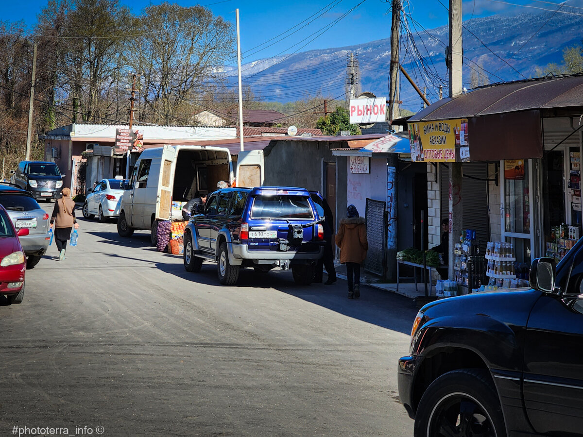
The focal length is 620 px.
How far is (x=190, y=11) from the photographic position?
5341cm

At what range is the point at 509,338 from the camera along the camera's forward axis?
362cm

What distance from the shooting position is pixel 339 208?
1748 cm

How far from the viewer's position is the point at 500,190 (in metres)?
11.0

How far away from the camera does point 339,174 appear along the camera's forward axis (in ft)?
57.0

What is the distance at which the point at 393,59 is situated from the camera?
55.7ft

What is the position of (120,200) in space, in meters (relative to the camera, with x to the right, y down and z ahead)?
(-7.01, -0.73, 25.64)

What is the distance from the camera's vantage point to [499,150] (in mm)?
8867

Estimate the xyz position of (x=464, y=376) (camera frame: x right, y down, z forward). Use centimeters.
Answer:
(108, 99, 392)

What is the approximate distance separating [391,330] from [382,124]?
16.0m

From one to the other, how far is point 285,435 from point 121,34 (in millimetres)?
52477

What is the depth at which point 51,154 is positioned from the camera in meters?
50.2

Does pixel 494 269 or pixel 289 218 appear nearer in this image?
pixel 494 269

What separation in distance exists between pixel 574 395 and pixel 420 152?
835 centimetres

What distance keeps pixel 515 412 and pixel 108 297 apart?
8.63 metres

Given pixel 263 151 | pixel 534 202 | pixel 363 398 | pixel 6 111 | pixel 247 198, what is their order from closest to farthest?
pixel 363 398 < pixel 534 202 < pixel 247 198 < pixel 263 151 < pixel 6 111

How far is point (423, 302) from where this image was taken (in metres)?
11.1

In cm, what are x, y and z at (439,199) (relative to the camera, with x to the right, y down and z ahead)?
(313, -39, 1317)

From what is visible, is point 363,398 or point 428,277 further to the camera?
point 428,277

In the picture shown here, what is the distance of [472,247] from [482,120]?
2.59 meters

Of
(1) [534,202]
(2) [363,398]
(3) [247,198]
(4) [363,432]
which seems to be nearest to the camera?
(4) [363,432]

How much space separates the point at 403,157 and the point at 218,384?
939cm

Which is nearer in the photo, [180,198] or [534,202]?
[534,202]
